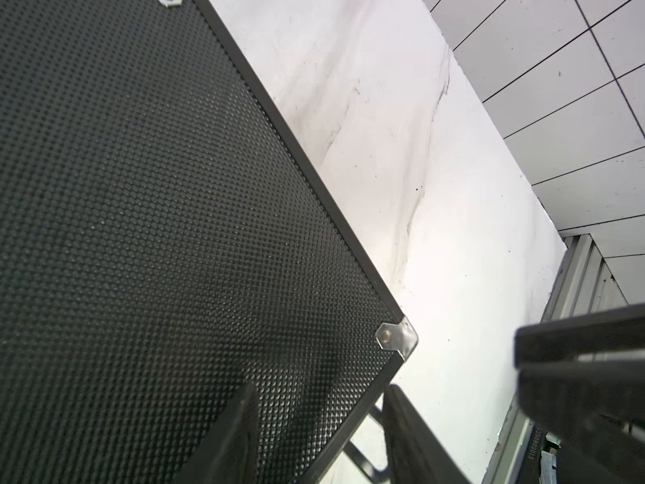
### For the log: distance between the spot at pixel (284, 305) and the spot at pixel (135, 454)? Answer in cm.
roughly 6.1 cm

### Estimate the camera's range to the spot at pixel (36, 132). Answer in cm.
Looks like 7.7 cm.

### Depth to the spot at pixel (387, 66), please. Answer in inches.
The spot at pixel (387, 66) sits about 10.1 in away.

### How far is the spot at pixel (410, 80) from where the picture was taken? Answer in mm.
It's 270 mm away.

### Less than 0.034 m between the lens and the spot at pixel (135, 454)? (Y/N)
N.

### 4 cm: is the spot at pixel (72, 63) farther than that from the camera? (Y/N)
Y.

